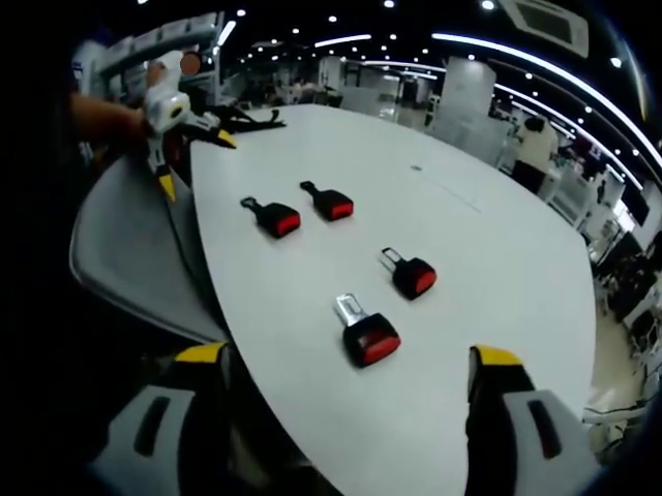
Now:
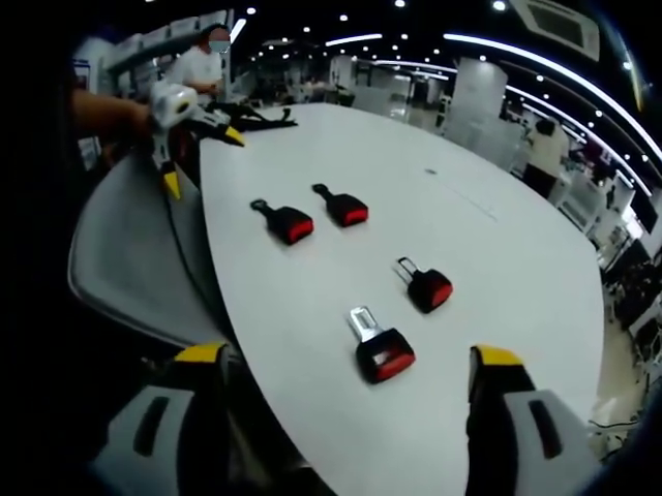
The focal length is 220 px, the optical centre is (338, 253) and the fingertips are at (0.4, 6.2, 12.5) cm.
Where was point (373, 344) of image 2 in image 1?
[359, 328]
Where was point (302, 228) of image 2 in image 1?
[290, 223]
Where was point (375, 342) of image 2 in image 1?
[361, 326]
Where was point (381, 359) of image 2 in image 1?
[365, 341]
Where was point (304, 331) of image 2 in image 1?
[292, 319]
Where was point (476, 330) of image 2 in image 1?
[461, 317]
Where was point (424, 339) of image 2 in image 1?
[410, 324]
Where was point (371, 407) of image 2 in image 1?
[360, 393]
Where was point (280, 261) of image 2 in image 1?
[269, 255]
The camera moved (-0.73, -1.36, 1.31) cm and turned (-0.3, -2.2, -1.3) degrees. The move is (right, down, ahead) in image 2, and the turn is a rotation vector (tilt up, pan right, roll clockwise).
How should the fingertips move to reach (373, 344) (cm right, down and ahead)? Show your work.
In image 1: (359, 328)
Lens distortion: too large to triangulate
Estimated depth: about 20.2 cm
Right of the camera: about 3.5 cm
Down from the camera: about 9.0 cm
Offset = (right, down, depth) - fingertips = (3.5, 9.0, 20.2) - (0.4, 6.2, 12.5) = (3.1, 2.8, 7.7) cm
Between the fingers? no
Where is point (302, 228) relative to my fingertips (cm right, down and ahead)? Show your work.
In image 1: (290, 223)
Lens distortion: small
Corrected for the turn = (290, 223) rotated by (0.3, 2.2, 1.3) degrees = (299, 221)
Disparity in y = 221 - 228 = -7 px, too small to triangulate
Estimated depth: about 32.7 cm
Right of the camera = (x - centre x) * depth / focal length = (302 - 338) * 32.7 / 220 = -5.4 cm
Down from the camera = (y - centre y) * depth / focal length = (228 - 253) * 32.7 / 220 = -3.7 cm
Offset = (right, down, depth) - fingertips = (-5.4, -3.7, 32.7) - (0.4, 6.2, 12.5) = (-5.8, -9.9, 20.2) cm
Between the fingers? no
